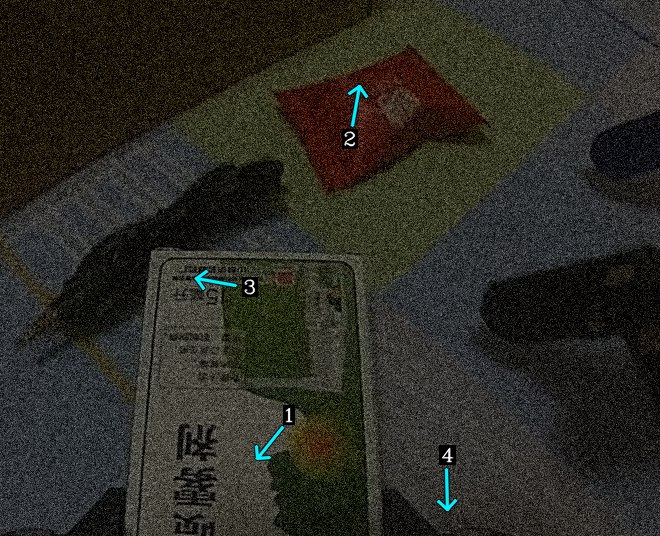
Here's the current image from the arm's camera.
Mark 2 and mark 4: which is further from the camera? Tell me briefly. Mark 2 sits farther back.
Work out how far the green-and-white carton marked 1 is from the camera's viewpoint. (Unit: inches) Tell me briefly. Approximately 6.2 inches.
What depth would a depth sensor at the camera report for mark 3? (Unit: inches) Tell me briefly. Looks like 7.2 inches.
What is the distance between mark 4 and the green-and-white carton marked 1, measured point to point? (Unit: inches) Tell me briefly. Around 2.1 inches.
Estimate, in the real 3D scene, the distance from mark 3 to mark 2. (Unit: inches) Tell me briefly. ~3.6 inches
